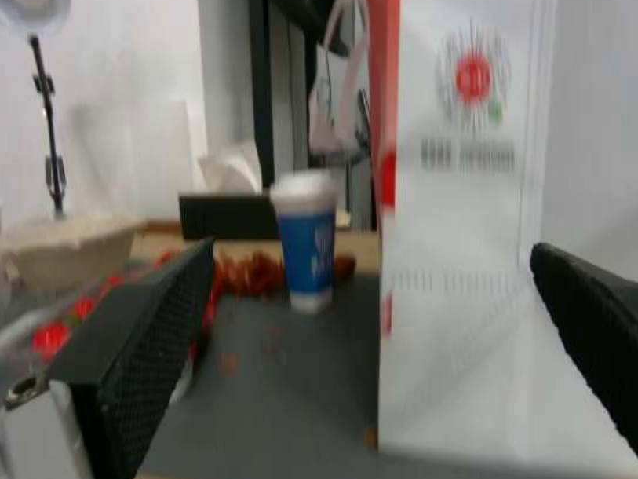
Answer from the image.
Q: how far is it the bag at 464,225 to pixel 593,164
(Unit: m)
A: 0.07 m
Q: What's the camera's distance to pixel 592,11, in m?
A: 0.17 m
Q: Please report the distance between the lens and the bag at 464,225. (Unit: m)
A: 0.21 m
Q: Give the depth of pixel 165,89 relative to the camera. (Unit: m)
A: 0.96 m
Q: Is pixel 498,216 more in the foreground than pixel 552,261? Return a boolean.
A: false
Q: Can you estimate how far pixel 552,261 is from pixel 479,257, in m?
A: 0.10 m
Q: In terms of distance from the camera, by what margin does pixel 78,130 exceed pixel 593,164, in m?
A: 0.86 m
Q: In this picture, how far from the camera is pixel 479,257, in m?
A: 0.21 m
